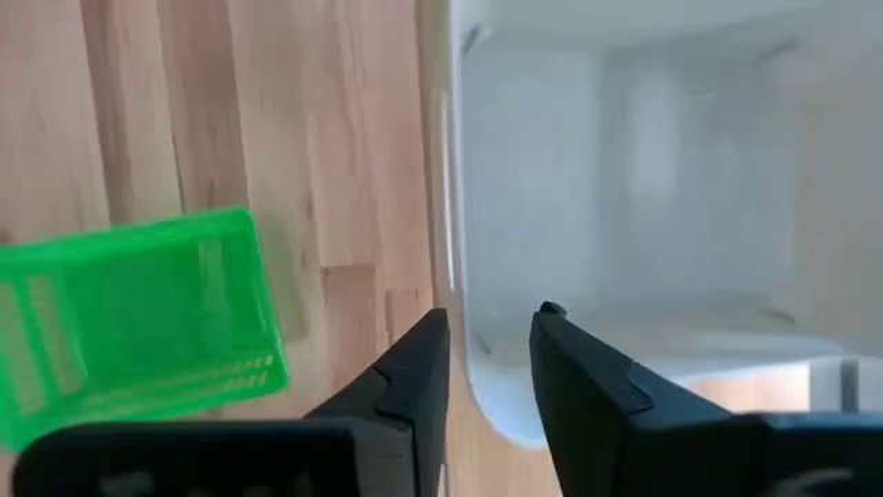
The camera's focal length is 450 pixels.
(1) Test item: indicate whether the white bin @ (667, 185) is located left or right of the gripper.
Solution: Confirmed: right.
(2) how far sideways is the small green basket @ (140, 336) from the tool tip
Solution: Roughly 0.221 m left.
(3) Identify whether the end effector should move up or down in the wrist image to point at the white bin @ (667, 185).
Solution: Camera frame says up.
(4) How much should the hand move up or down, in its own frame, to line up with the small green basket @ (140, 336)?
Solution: It's 0.106 m down.
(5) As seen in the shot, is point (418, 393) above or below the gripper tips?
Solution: In the shot, point (418, 393) is below the gripper tips.
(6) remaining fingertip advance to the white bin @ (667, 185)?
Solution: Something like 0.113 m.
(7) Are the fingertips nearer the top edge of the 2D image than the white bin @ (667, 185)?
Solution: No.
